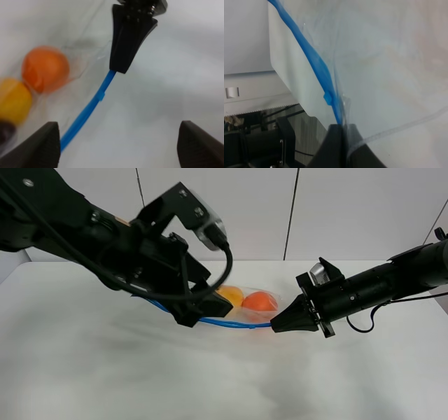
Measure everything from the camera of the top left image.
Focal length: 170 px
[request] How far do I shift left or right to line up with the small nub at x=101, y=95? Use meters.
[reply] left 0.018
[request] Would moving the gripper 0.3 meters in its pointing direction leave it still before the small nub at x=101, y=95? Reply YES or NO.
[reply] NO
